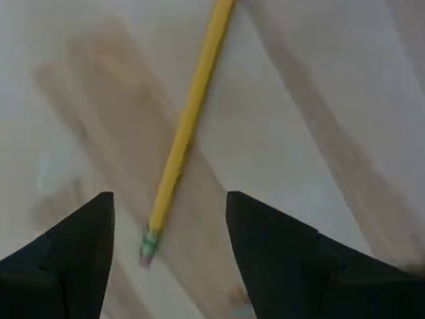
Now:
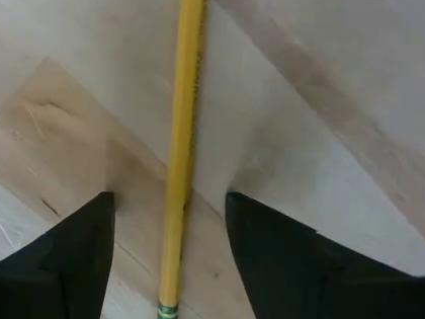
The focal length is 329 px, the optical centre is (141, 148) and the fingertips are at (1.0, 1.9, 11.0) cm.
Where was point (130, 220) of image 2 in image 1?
[139, 152]
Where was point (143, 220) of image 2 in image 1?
[149, 152]
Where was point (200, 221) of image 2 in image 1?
[196, 169]
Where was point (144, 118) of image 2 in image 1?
[170, 77]
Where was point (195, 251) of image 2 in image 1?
[186, 193]
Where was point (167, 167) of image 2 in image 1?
[178, 117]
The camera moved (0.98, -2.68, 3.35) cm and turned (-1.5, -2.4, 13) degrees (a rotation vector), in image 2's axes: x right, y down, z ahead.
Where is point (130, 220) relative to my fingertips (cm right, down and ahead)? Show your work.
In image 1: (139, 152)
Lens distortion: small
With the camera's turn undone = (139, 152) rotated by (1.5, 2.4, -13) degrees = (153, 142)
Disparity in y = 142 − 220 = -78 px
Pixels from centre = 142 − 148 = -6 px
Depth = (focal length × move down − pixels from centre × move ahead) ÷ disparity = (329 × (-2.68) − (-6) × 3.35) ÷ (-78) = (-881.72 − (-20.1)) ÷ (-78) = -861.62 ÷ (-78) = 11.0 cm
Right of the camera = (x − centre x) × depth ÷ focal length = (130 − 141) × 11.0 ÷ 329 = -0.4 cm
Down from the camera = (y − centre y) × depth ÷ focal length = (220 − 148) × 11.0 ÷ 329 = 2.4 cm
Offset = (right, down, depth) − fingertips = (-0.4, 2.4, 11.0) − (1.0, 1.9, 11.0) = (-1.4, 0.5, 0.0) cm
Would the fingertips close on that exact spot? yes
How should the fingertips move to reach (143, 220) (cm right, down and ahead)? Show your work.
In image 1: (149, 152)
Lens distortion: small
With the camera's turn undone = (149, 152) rotated by (1.5, 2.4, -13) degrees = (162, 140)
Disparity in y = 140 − 220 = -80 px
Pixels from centre = 140 − 148 = -8 px
Depth = (focal length × move down − pixels from centre × move ahead) ÷ disparity = (329 × (-2.68) − (-8) × 3.35) ÷ (-80) = (-881.72 − (-26.8)) ÷ (-80) = -854.92 ÷ (-80) = 10.7 cm
Right of the camera = (x − centre x) × depth ÷ focal length = (143 − 141) × 10.7 ÷ 329 = 0.1 cm
Down from the camera = (y − centre y) × depth ÷ focal length = (220 − 148) × 10.7 ÷ 329 = 2.3 cm
Offset = (right, down, depth) − fingertips = (0.1, 2.3, 10.7) − (1.0, 1.9, 11.0) = (-0.9, 0.4, -0.3) cm
Would the fingertips close on that exact spot? yes
